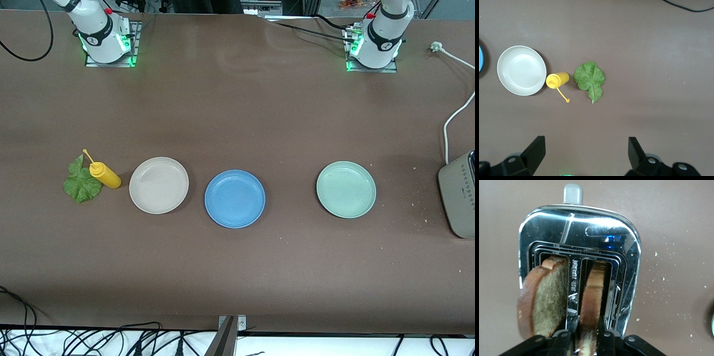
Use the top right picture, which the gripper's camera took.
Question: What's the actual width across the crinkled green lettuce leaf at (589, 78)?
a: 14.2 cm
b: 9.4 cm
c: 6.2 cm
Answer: a

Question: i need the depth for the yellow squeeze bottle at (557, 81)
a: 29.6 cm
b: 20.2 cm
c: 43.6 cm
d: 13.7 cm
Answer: c

